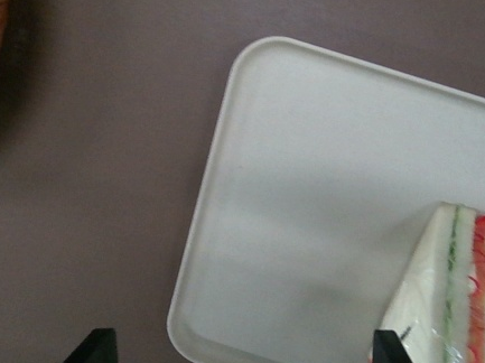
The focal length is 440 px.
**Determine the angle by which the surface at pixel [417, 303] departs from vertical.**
5 degrees.

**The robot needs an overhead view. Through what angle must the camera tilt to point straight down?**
16 degrees.

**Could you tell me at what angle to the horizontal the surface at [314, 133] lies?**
1 degree.

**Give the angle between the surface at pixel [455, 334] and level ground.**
51 degrees.

